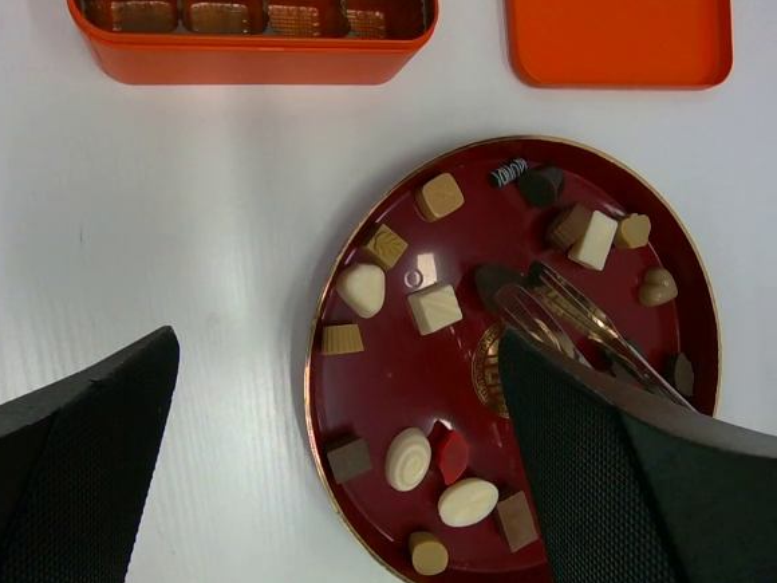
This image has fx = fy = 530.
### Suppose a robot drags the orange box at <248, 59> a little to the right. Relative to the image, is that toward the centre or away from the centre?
toward the centre

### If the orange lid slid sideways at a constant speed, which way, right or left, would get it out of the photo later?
left

